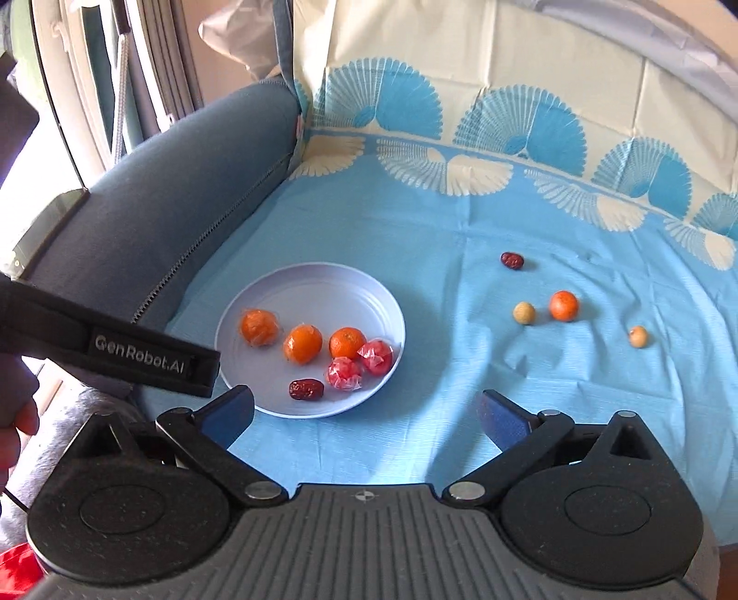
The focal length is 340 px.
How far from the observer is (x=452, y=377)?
1.075 ft

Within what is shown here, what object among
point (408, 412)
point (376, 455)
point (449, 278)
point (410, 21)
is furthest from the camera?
point (410, 21)

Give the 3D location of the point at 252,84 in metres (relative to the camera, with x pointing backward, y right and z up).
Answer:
(-0.612, -0.248, 0.493)

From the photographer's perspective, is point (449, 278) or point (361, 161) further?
point (361, 161)

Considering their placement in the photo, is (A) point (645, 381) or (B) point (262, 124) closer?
(A) point (645, 381)

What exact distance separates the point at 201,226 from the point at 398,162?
0.378 m

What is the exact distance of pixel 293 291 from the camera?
0.396 meters

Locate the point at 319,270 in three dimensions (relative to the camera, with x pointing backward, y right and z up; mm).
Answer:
(-405, -55, 46)

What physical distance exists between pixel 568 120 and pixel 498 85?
0.150 m

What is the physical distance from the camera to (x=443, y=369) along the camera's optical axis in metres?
0.337

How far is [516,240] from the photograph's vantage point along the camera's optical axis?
1.520 feet

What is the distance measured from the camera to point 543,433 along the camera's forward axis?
7.8 centimetres

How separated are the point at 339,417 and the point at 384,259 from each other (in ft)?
0.728

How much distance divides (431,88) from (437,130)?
86 mm

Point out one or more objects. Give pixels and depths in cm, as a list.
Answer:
- cloth (461,392): 31.3 cm
- plate (323,286): 40.0 cm

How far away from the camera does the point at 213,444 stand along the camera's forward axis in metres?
0.072

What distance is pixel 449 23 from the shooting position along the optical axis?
45.6 cm

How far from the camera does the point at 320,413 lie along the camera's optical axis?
0.964ft
